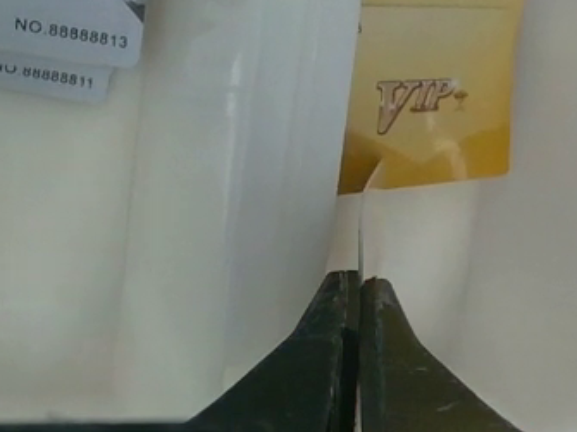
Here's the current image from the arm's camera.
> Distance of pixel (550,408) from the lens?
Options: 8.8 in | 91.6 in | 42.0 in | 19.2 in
8.8 in
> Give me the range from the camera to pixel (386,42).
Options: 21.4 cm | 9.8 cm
21.4 cm
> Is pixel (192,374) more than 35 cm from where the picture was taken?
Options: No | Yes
No
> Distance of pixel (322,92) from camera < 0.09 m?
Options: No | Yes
No
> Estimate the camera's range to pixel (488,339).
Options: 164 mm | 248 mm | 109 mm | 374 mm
248 mm
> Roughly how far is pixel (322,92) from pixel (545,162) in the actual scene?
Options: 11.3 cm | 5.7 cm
11.3 cm
